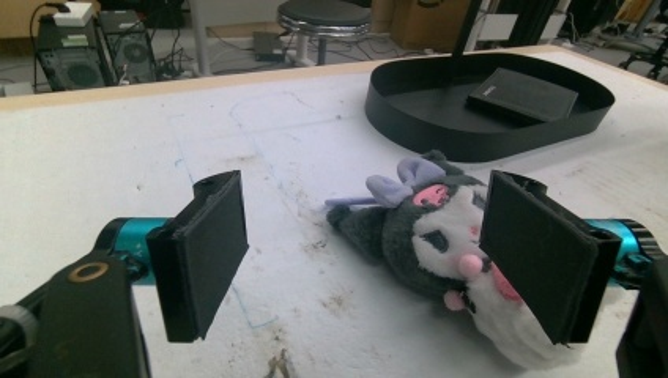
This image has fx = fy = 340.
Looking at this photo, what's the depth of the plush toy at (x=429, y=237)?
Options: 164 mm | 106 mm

164 mm

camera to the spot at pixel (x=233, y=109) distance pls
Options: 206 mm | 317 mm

317 mm

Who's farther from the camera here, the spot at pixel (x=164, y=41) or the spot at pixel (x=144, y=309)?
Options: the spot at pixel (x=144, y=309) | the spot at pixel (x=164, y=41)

the spot at pixel (x=164, y=41)

